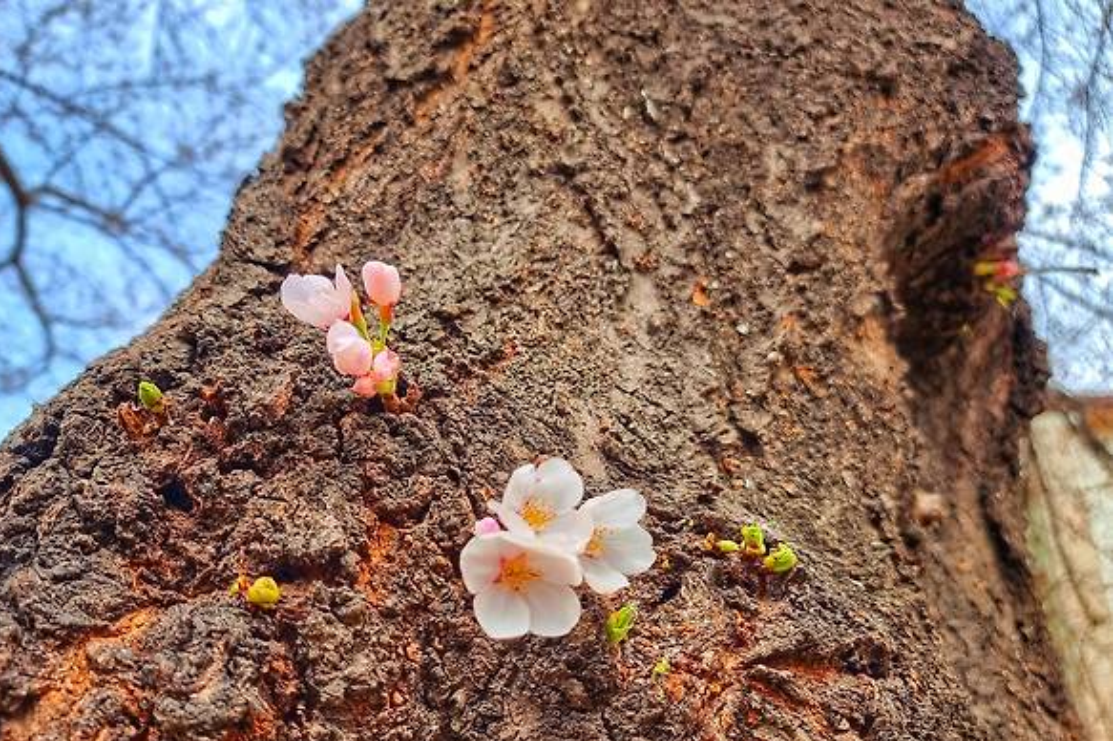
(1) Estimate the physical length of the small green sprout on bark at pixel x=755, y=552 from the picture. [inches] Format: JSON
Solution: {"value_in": 1.0}
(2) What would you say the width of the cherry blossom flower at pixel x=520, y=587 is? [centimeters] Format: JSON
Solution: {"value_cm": 3.3}
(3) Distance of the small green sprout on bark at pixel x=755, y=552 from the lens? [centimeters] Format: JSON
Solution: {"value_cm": 45.2}
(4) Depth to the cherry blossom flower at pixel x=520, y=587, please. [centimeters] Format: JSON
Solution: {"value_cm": 41.1}
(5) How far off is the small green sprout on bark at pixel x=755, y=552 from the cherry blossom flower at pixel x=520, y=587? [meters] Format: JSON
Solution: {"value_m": 0.077}
